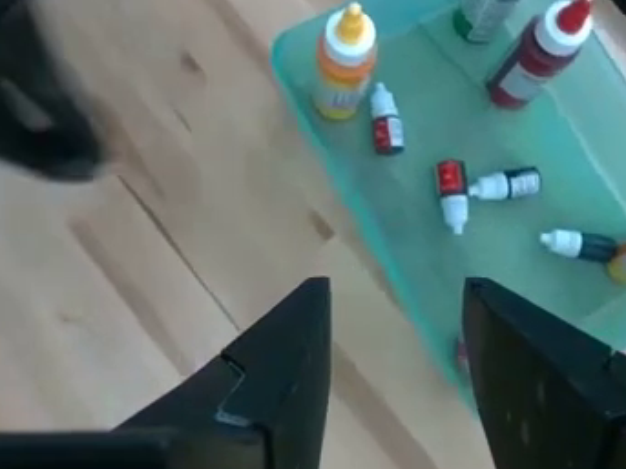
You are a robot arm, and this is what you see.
gripper-frame offset to the small dark-red food coloring bottle at (557, 31)	Right by 10 centimeters / up by 3 centimeters / forward by 25 centimeters.
the green tray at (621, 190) sideways distance from gripper	Right by 18 centimeters.
distance from fingertips to the white cap at (382, 95)	30 centimeters.
axial distance tip to the green tray	30 centimeters.
